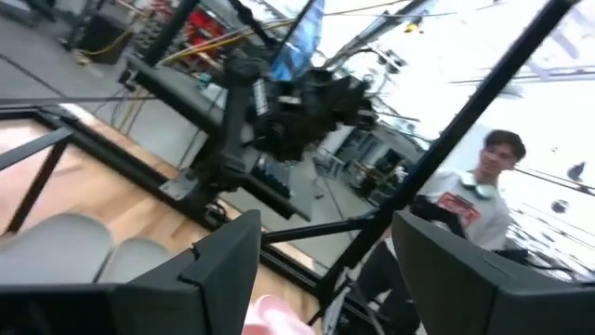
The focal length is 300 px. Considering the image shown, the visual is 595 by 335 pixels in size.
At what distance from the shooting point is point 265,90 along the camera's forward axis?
626mm

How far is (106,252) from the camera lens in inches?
13.48

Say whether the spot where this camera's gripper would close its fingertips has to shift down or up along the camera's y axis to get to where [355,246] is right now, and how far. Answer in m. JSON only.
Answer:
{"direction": "down", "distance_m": 0.160}

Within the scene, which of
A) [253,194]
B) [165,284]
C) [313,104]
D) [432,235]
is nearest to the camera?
[165,284]

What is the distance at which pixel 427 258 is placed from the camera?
0.266 ft

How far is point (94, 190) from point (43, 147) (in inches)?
12.86

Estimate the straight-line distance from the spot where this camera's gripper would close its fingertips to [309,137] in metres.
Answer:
0.403

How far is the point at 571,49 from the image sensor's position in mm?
2556

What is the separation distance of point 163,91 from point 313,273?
0.731 metres

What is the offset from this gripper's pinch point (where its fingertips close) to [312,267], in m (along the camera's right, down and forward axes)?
(0.024, 0.245, 0.712)

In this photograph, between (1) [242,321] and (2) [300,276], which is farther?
(2) [300,276]

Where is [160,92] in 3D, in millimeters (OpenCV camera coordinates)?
(-453, -252, 969)

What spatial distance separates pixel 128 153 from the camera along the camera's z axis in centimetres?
70.2

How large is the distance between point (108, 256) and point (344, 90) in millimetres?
362

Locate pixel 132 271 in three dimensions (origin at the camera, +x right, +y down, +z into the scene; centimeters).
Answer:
(-19.8, 11.8, 35.1)

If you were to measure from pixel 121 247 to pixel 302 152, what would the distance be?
12.41 inches

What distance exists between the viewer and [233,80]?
2.262 feet

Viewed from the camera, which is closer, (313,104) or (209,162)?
(313,104)

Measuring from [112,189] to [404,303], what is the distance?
763 mm

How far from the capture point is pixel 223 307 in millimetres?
69

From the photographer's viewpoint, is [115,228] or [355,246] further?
[355,246]

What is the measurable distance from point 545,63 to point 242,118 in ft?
10.698

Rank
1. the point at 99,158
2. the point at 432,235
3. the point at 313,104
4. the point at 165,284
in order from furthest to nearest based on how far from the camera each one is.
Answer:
the point at 99,158, the point at 313,104, the point at 432,235, the point at 165,284

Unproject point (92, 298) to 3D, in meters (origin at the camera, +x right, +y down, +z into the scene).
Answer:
(-0.024, 0.015, 0.034)

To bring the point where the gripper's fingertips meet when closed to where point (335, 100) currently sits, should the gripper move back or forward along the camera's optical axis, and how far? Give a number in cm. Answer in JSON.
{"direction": "forward", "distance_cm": 32.0}

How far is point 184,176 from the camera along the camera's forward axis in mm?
761

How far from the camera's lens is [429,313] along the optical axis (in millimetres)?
81
